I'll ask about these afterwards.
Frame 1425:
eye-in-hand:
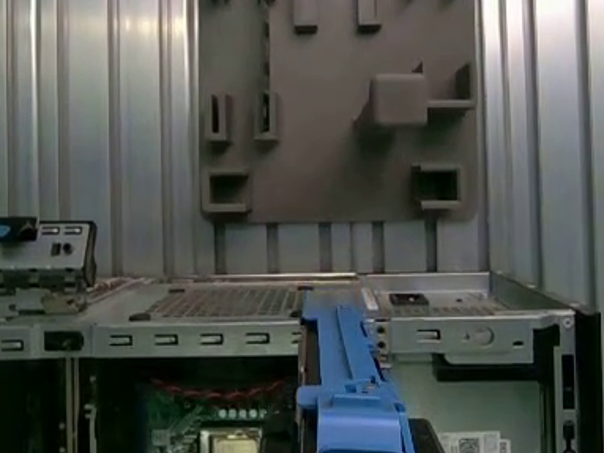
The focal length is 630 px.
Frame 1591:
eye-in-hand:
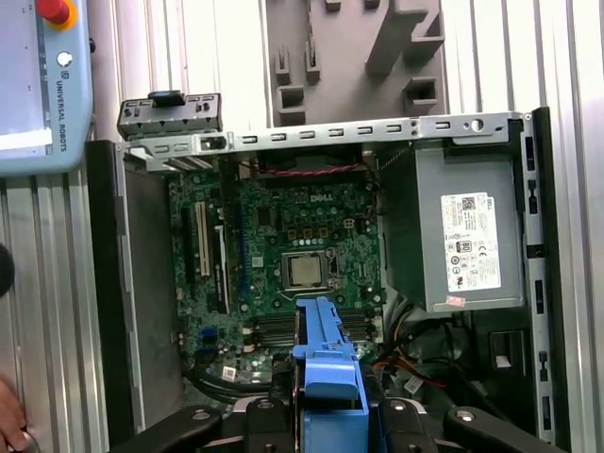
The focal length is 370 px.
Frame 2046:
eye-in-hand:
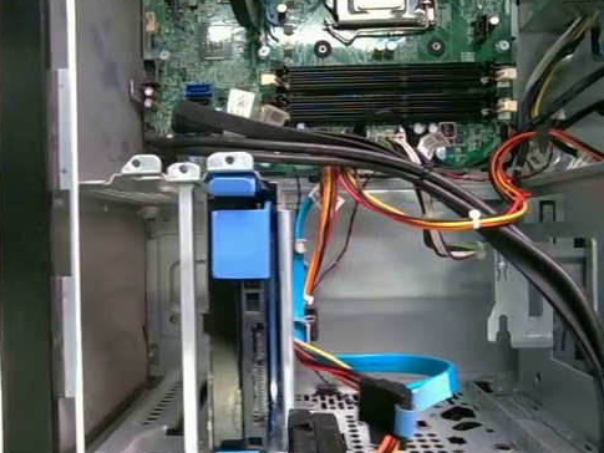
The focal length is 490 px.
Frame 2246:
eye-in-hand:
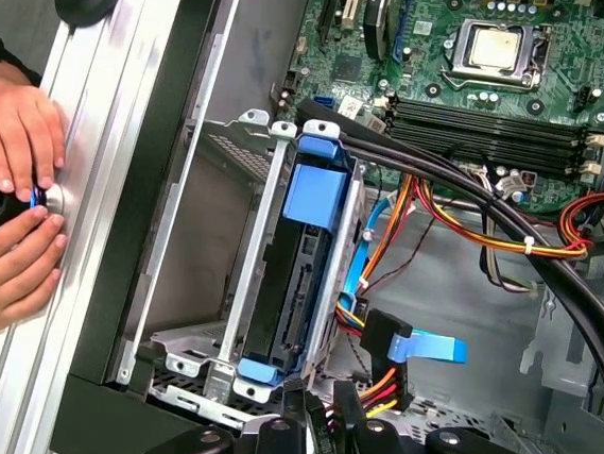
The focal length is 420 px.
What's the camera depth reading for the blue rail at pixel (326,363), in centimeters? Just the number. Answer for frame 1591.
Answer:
13.4
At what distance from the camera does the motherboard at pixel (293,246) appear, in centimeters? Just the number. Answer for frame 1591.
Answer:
43.8
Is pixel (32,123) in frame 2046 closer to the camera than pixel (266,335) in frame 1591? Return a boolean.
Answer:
True
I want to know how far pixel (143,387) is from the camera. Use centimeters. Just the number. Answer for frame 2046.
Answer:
30.5
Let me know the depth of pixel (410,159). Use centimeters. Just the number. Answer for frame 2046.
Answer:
28.3
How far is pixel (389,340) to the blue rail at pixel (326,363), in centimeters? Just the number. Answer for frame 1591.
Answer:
32.1
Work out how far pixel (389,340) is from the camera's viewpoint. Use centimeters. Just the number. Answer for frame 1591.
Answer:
43.1
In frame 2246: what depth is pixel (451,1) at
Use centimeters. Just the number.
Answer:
33.7
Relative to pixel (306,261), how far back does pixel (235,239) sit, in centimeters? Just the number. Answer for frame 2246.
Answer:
15.1
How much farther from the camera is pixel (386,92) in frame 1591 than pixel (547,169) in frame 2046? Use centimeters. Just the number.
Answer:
11.5
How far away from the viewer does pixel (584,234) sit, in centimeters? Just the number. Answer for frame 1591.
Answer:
45.6
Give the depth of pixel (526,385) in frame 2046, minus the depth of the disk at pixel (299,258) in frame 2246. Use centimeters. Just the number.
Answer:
12.7
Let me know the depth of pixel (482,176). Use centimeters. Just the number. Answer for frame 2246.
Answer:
27.9
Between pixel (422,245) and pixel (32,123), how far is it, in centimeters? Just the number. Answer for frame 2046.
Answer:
25.4
